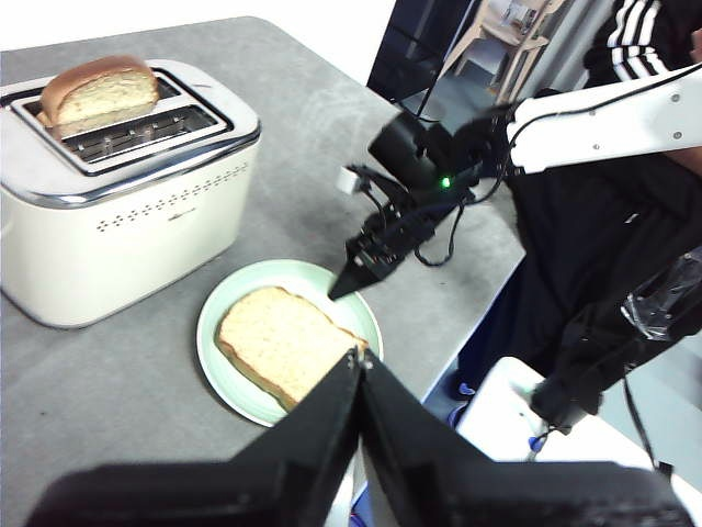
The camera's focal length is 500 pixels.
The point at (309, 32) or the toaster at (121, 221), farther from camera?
point at (309, 32)
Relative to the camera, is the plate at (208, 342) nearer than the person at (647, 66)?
yes
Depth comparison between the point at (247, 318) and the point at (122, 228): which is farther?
point at (247, 318)
